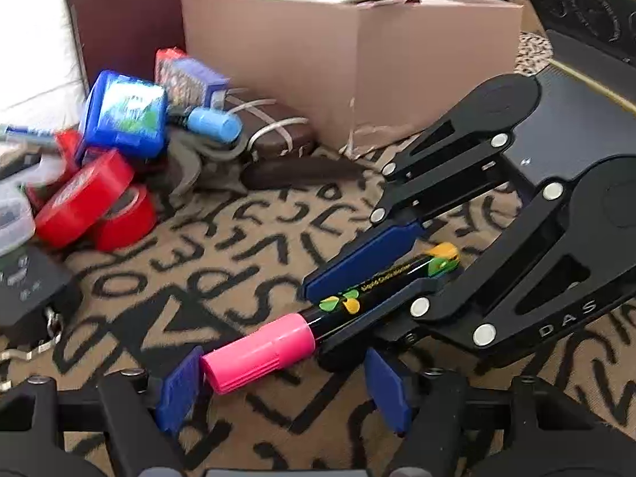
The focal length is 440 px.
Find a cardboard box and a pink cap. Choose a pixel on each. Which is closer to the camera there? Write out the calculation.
Cardboard box: pixel (371, 72), depth ≈ 26.5 cm
Pink cap: pixel (275, 346), depth ≈ 14.8 cm
Comparison: 14.8 < 26.5
Closer to the camera: pink cap
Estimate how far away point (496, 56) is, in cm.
35.7
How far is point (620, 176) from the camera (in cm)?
10.7
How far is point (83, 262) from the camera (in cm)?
21.5
